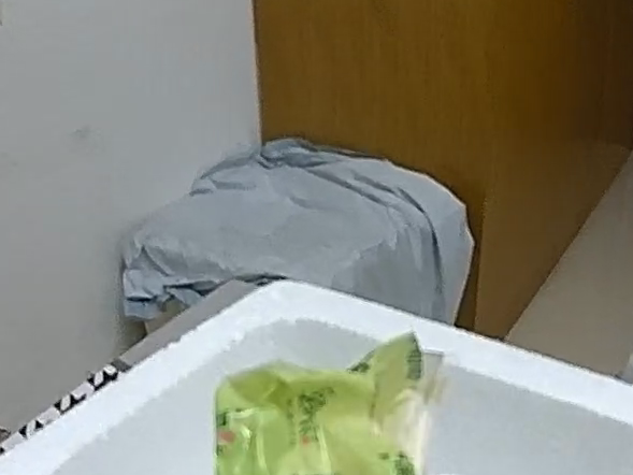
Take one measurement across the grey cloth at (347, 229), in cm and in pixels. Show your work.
Actual size ≈ 68.3 cm
Endpoints: (140, 228), (469, 230)
Size in pixels = √((469 − 140)² + (230 − 228)²) = 329 px
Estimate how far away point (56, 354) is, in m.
1.245
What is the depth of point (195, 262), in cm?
119.3
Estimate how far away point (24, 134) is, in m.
1.040
